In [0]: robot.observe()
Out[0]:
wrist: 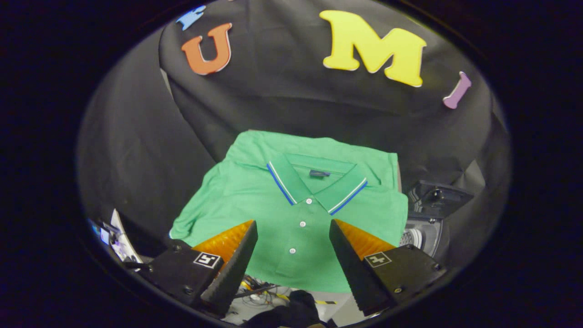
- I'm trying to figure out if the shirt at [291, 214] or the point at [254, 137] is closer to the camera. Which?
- the shirt at [291, 214]
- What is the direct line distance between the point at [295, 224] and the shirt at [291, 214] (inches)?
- 0.7 inches
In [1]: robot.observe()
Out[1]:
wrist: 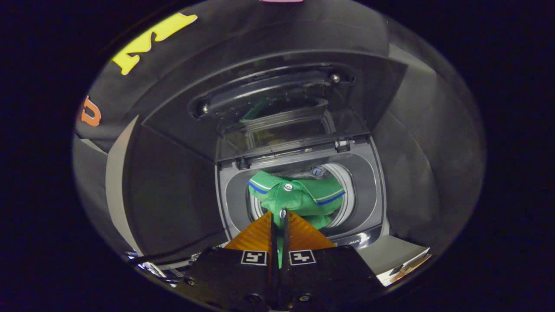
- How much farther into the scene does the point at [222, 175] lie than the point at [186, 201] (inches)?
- 2.6 inches
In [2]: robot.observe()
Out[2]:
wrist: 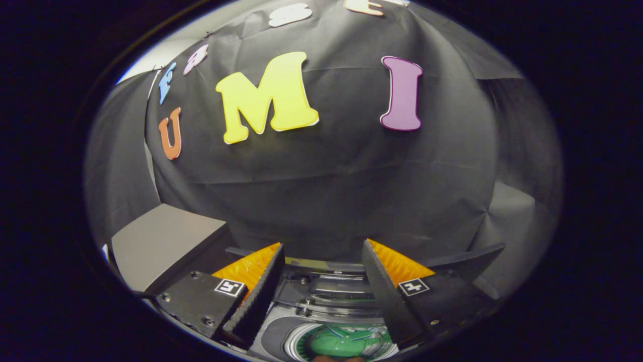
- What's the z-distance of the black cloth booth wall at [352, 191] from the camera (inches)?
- 21.3 inches
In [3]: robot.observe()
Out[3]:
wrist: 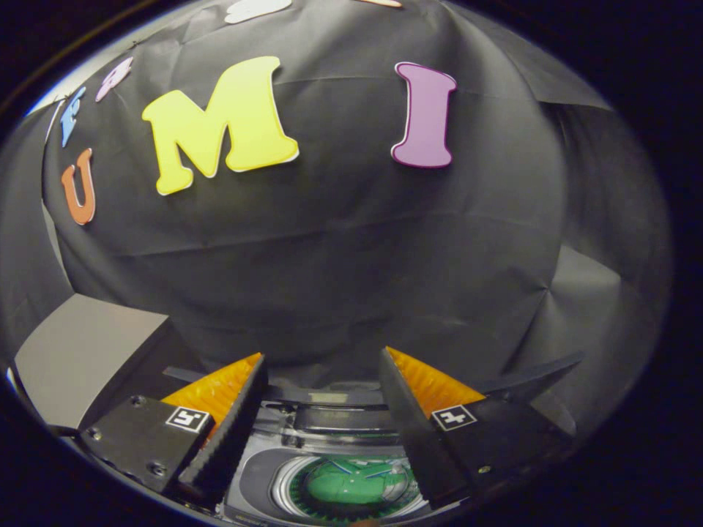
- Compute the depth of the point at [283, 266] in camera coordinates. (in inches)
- 21.5 inches
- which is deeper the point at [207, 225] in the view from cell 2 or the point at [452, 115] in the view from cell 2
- the point at [452, 115] in the view from cell 2
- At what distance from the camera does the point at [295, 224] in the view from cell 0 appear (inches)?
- 7.4 inches
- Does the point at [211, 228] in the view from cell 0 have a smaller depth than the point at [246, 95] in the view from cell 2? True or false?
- true
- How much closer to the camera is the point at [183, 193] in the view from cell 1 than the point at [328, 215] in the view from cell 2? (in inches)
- 14.4 inches
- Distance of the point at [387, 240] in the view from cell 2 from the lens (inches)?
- 23.8 inches
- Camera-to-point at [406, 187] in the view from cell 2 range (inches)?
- 19.9 inches
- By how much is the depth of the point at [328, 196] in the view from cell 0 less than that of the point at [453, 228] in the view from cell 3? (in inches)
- 11.7 inches
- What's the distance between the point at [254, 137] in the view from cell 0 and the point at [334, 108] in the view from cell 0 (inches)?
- 17.8 inches
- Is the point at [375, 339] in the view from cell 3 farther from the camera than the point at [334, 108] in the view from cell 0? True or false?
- true
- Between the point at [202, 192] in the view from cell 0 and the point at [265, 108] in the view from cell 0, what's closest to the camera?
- the point at [202, 192] in the view from cell 0
